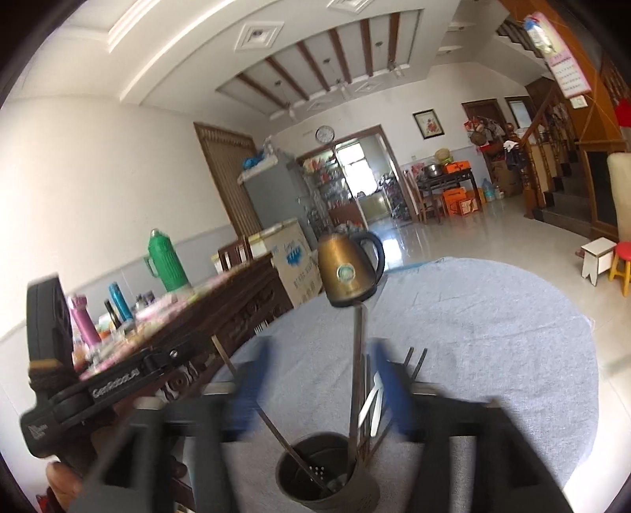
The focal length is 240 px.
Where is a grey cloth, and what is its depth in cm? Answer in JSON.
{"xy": [500, 334], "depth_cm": 32.7}
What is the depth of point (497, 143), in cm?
332.0
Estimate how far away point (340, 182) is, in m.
4.633
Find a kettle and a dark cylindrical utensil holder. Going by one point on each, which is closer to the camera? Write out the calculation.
Kettle: at (349, 276), depth ≈ 67.9 cm
Dark cylindrical utensil holder: at (325, 451), depth ≈ 20.3 cm
Comparison: 20.3 < 67.9
Closer: dark cylindrical utensil holder
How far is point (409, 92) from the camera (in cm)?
346.2
